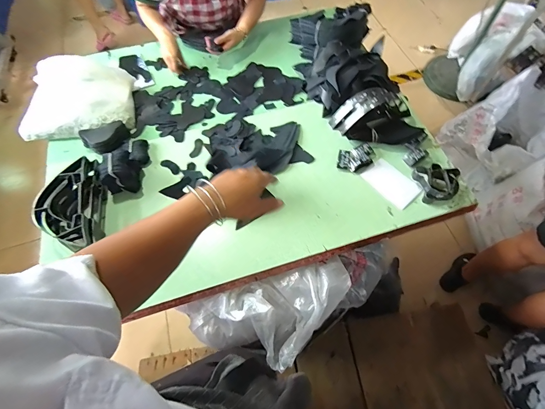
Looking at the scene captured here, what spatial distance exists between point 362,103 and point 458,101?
1.451m

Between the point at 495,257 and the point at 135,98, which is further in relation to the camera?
the point at 495,257

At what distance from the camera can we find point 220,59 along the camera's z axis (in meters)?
1.168

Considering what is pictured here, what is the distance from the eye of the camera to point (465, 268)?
134.6 centimetres

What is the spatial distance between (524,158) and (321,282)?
3.953 ft

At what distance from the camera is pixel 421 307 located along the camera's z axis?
4.682ft

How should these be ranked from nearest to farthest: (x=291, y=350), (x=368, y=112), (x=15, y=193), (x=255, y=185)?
(x=255, y=185) < (x=291, y=350) < (x=368, y=112) < (x=15, y=193)

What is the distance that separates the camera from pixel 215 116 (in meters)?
1.034

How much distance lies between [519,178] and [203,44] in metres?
1.441

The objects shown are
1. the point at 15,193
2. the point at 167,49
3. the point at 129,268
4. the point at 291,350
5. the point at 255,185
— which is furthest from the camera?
the point at 15,193

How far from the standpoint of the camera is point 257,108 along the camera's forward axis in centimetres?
105.2

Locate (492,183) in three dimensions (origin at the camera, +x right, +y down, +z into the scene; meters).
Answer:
(1.121, -0.107, 1.477)

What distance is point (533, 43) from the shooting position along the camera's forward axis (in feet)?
4.960

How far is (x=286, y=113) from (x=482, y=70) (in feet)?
4.745

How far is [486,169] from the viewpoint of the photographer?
146.9 centimetres

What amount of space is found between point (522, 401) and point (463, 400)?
0.201 meters

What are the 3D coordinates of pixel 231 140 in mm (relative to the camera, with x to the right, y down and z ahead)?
(-129, -203, 953)

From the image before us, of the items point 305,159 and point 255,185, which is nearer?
point 255,185

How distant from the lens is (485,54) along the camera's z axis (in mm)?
1691

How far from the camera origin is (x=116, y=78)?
1028 mm

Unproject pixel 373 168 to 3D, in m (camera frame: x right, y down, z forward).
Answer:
(0.313, -0.110, 0.908)

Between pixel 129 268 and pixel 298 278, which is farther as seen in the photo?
pixel 298 278

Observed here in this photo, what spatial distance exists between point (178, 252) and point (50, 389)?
246 millimetres
